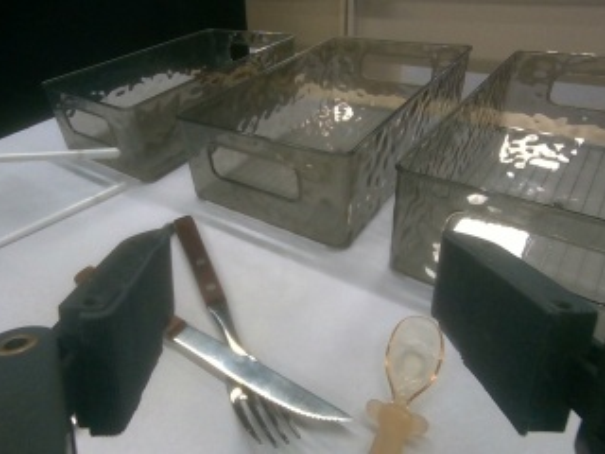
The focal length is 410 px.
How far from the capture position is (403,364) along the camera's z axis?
0.223 m

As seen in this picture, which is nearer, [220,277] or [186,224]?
[220,277]

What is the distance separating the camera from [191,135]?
315mm

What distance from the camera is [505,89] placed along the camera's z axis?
1.305 feet

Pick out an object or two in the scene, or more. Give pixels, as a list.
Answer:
- clear spoon [409,366]

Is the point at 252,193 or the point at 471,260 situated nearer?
the point at 471,260

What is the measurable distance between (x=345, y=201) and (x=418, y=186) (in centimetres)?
5.5

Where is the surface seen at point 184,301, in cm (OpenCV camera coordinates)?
(-7.7, 4.9, 26.2)

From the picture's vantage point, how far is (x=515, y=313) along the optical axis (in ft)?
0.253

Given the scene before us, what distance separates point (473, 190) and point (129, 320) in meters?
0.187

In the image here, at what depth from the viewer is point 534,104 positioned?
41.4 cm

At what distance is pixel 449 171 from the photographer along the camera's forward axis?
325 millimetres

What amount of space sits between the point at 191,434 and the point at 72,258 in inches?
7.10

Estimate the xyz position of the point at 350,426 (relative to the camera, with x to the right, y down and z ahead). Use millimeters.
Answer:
(22, 94, 196)

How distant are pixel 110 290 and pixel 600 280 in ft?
0.934

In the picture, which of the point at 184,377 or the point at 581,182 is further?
the point at 581,182

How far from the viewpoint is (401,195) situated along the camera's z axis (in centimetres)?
24.2

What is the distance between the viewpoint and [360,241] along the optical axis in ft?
1.000
